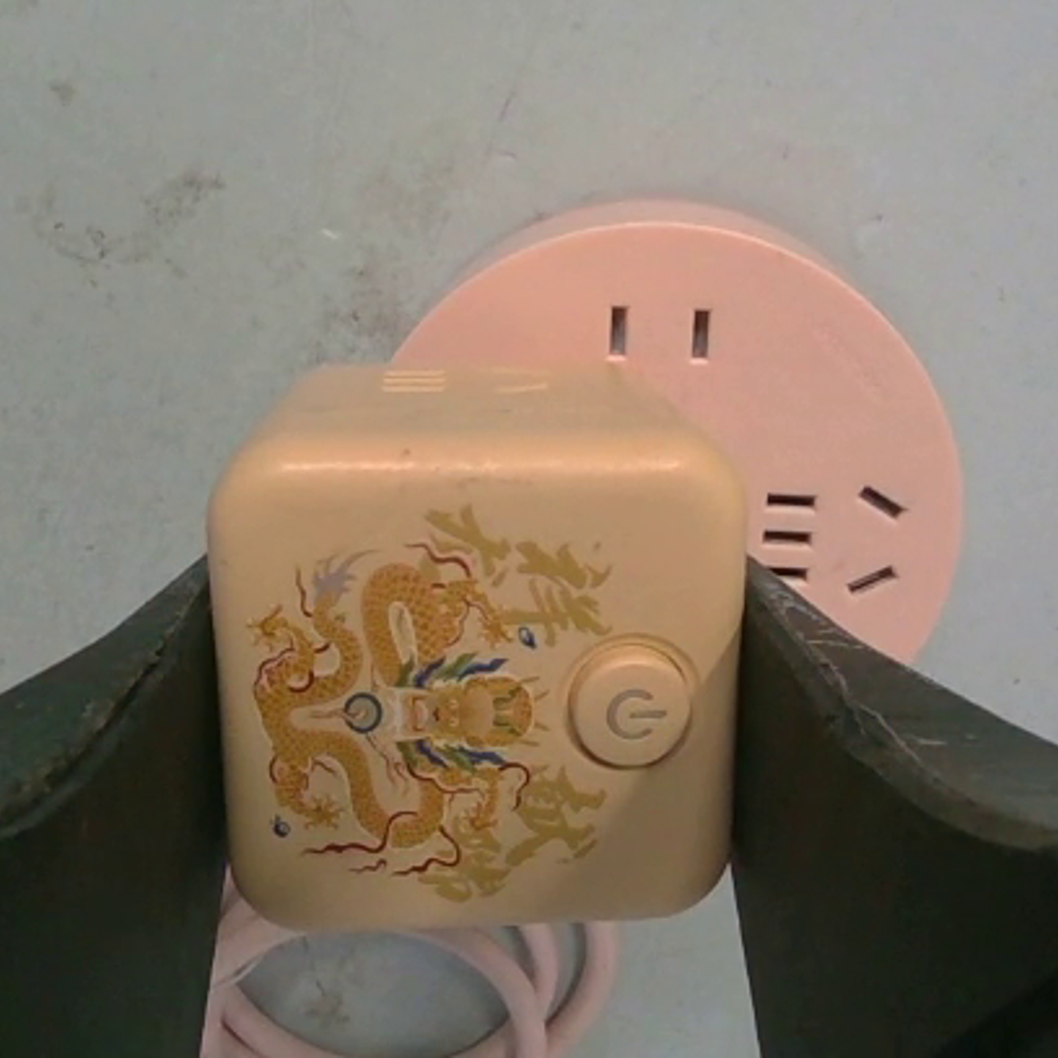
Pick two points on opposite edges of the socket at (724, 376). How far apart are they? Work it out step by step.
Physical size ~ 8.8 cm
Edges: (500, 244), (960, 517)
Size in the image = sqrt((960 - 500)**2 + (517 - 244)**2) = 535 px
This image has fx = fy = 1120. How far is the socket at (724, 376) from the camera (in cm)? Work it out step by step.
Distance from the camera = focal length * physical size / size in the image = 1120 * 8.8 / 535 = 18.4 cm
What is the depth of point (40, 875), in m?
0.077
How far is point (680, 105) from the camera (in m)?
0.190
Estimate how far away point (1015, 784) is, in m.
0.072
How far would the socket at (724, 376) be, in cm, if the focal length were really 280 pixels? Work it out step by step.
Distance from the camera = focal length * physical size / size in the image = 280 * 8.8 / 535 = 4.6 cm
